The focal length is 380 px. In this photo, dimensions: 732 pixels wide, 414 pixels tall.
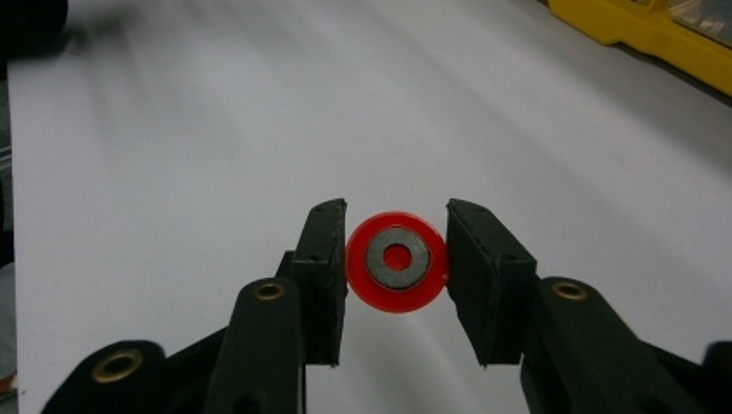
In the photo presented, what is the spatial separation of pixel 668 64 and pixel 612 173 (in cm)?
11.5

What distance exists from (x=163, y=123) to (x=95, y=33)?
0.420ft

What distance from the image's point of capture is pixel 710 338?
0.460ft

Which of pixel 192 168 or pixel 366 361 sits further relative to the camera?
pixel 192 168

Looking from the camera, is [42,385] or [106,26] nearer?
[42,385]

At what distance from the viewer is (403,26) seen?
272 millimetres

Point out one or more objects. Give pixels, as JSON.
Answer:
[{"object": "red ring", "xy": [396, 263]}]

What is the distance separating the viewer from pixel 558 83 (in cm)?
23.1

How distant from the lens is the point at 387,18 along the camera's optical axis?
0.918ft

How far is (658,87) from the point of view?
226 mm

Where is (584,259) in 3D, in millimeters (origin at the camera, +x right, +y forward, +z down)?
(94, 161, 23)

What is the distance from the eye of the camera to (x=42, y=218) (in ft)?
0.595

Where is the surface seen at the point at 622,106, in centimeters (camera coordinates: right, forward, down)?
(15.0, 21.8, -5.9)

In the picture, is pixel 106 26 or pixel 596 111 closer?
pixel 596 111

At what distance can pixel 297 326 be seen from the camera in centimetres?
6.0

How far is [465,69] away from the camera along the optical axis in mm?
241

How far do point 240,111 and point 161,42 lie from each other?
106 mm

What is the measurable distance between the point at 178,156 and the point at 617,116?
0.808ft
